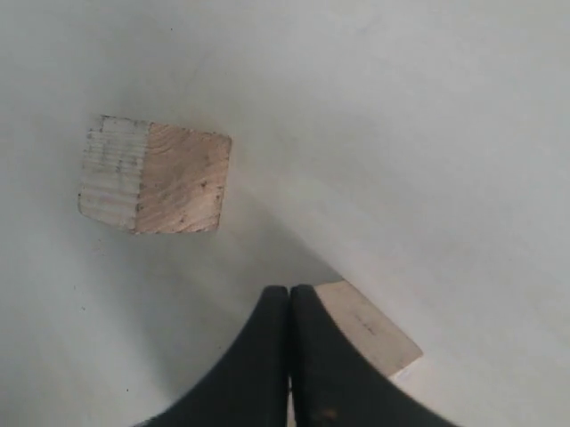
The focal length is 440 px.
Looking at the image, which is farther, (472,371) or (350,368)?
(472,371)

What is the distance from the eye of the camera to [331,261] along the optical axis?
18.6 cm

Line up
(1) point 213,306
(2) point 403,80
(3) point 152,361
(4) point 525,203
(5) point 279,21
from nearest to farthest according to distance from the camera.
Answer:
(4) point 525,203, (2) point 403,80, (5) point 279,21, (1) point 213,306, (3) point 152,361

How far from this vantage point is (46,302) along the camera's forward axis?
351 millimetres

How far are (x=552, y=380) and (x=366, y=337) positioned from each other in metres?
0.056

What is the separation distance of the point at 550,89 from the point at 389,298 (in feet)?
0.294

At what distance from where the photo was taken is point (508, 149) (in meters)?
0.145

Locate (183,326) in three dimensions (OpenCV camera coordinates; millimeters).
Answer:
(-56, 73, 245)

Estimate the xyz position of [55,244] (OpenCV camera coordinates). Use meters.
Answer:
(-0.178, 0.037, 0.346)

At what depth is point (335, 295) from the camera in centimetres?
16.6

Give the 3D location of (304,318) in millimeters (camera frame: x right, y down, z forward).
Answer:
(5, 27, 95)

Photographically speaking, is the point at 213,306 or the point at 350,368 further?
the point at 213,306

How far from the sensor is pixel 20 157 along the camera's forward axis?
0.395 meters

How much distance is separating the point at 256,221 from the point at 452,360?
10.4 cm

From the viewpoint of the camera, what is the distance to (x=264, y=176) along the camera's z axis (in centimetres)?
21.1

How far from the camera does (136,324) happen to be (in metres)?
0.273

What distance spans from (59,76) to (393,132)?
0.292m

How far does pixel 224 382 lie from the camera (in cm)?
7.3

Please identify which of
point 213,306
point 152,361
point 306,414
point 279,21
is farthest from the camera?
point 152,361

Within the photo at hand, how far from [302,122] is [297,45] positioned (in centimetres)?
3.6

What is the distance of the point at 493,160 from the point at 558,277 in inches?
1.63

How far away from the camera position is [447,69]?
159 millimetres

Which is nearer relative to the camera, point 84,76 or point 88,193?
point 88,193
